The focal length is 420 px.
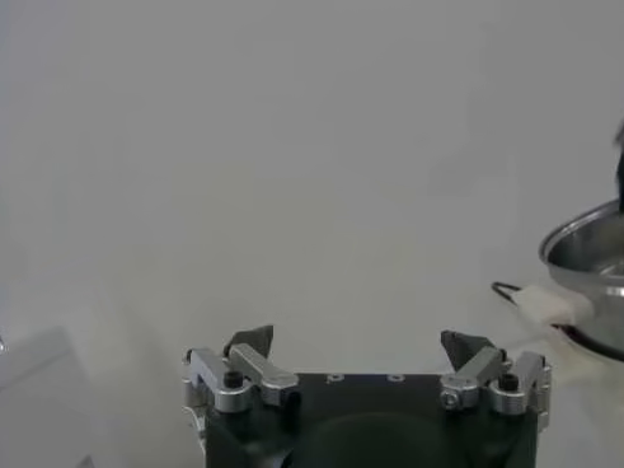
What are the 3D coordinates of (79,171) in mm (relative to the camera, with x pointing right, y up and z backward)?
(-394, 106, -731)

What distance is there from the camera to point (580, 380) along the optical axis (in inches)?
13.40

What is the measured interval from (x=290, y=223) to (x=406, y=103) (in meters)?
0.26

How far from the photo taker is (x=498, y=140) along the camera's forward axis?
0.64m

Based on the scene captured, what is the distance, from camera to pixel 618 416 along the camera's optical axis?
33.7 cm

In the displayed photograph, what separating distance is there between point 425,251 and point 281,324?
0.891 feet

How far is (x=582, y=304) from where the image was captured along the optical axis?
0.33 metres

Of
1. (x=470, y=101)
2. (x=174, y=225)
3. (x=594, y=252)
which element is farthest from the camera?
(x=174, y=225)

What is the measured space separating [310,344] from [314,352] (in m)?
0.02

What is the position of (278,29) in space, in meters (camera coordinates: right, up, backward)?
(-0.052, 0.323, -0.671)

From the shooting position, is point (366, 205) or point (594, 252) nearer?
point (594, 252)

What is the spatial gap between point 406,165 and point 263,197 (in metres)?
0.24

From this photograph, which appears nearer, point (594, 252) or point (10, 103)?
point (594, 252)

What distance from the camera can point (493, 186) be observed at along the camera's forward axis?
64.4 centimetres

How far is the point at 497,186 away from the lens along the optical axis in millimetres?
643

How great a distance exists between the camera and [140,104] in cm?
70.8

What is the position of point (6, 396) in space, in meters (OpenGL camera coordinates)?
(-0.375, -0.200, -0.529)

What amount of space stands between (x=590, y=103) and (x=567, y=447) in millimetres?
483

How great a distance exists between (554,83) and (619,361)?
18.36 inches

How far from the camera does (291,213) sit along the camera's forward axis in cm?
69.4

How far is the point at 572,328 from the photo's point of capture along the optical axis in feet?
1.20

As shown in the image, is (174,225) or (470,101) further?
(174,225)

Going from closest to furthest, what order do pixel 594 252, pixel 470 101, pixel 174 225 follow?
pixel 594 252 < pixel 470 101 < pixel 174 225
